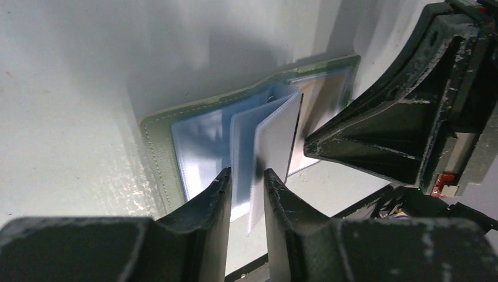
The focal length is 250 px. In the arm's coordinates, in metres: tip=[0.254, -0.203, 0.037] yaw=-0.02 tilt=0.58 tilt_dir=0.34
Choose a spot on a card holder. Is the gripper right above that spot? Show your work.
Card holder: at (215, 140)
Going straight down, the gripper lands at: (229, 151)
Error right in the picture ≈ -0.008 m
Error up in the picture ≈ 0.011 m
Picture right, in the arm's axes = (cos(yaw), sin(yaw)) = (cos(-0.02), sin(-0.02)) = (1.000, -0.020)
Picture up, in the arm's axes = (-sin(yaw), cos(yaw)) = (0.020, 1.000)
Move = error right × picture right + error up × picture up = -0.008 × (1.000, -0.020) + 0.011 × (0.020, 1.000) = (-0.008, 0.011) m
New position = tip + move = (0.254, -0.203) + (-0.008, 0.011) = (0.246, -0.192) m
Distance to move = √((-0.008)² + 0.011²) = 0.014 m
Lined up (within 0.02 m)? 0.014 < 0.02, so yes
